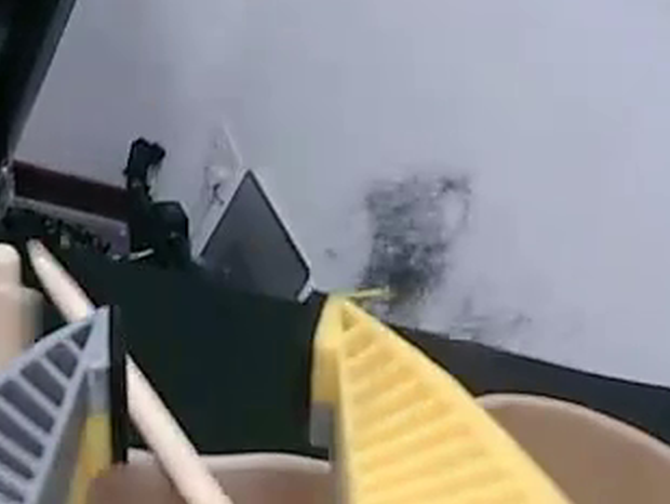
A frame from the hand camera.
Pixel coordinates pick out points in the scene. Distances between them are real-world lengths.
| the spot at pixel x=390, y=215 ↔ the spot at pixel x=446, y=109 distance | 0.17 metres |
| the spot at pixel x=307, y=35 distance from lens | 1.64 metres |
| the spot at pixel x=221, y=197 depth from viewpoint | 1.81 metres |
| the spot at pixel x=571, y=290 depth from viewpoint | 1.10 metres |
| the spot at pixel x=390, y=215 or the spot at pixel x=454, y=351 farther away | The spot at pixel x=390, y=215 |
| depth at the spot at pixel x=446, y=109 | 1.31 metres |
